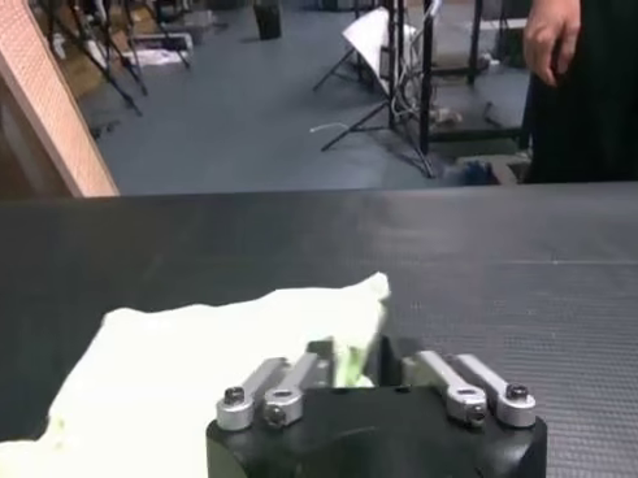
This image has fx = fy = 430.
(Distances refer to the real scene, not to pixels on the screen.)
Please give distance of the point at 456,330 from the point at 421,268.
5.3 cm

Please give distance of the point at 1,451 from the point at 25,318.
9.6 cm

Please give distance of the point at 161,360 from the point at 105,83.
404.6 cm

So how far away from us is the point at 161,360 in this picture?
24.6 cm

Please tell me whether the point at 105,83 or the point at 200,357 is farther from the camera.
the point at 105,83

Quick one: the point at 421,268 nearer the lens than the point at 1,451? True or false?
false

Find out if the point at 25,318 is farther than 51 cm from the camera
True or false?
false

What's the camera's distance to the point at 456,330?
22.7 cm

